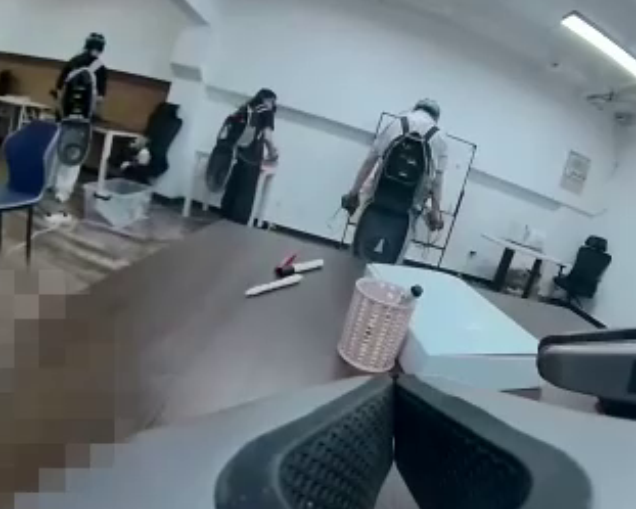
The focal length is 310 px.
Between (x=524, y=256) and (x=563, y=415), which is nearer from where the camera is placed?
(x=563, y=415)

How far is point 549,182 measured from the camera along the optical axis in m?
3.16

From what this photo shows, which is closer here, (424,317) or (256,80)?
(424,317)

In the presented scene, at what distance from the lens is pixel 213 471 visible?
0.06 meters

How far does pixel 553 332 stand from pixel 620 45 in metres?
2.90

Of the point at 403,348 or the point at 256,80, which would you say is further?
the point at 256,80

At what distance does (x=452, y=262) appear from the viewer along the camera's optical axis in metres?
3.52

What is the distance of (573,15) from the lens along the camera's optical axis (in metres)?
1.48

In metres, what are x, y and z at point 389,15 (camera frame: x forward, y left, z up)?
(2.886, -0.701, 2.761)

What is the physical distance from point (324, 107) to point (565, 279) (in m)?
3.76

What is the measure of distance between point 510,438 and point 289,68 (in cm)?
378.9

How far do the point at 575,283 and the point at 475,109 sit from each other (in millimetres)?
2640

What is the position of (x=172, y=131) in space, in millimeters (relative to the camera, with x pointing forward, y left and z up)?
(3299, 1677, 1328)

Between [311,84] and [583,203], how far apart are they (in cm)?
390.5

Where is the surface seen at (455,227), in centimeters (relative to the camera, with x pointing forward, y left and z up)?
(341.5, -162.0, 30.4)

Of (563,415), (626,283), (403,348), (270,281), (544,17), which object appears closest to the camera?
(563,415)

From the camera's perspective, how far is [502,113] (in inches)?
119.09

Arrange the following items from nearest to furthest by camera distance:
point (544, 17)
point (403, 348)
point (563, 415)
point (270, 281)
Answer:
point (563, 415)
point (403, 348)
point (270, 281)
point (544, 17)

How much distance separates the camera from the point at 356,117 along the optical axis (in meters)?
3.24

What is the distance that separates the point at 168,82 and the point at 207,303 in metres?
3.81

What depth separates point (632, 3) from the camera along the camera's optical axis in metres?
1.30

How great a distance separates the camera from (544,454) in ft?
0.16

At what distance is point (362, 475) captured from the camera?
0.09m
